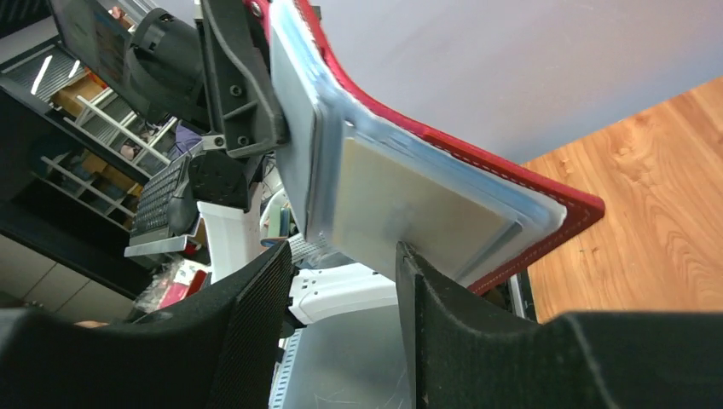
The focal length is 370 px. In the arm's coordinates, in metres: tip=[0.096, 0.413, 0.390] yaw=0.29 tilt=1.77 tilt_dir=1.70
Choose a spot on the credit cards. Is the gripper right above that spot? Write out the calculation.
Credit cards: pixel (419, 213)
Spot straight below the gripper: below the image
Error right in the image: about 0.038 m
Error up in the image: about -0.010 m (measured parallel to the ground, though from here the point appears above the landing spot)
Image right, in the arm's axes = (cos(yaw), sin(yaw)) = (cos(0.29), sin(0.29)) = (0.958, 0.286)
Image up, in the arm's axes = (-sin(yaw), cos(yaw)) = (-0.286, 0.958)
Move = error right * image right + error up * image up = 0.038 * (0.958, 0.286) + (-0.010) * (-0.286, 0.958) = (0.039, 0.001) m
New position = tip + move = (0.096, 0.413) + (0.039, 0.001) = (0.135, 0.414) m
Length of the move = sqrt(0.039^2 + 0.001^2) = 0.039 m
Lined up (within 0.02 m)? 0.039 >= 0.02, so no
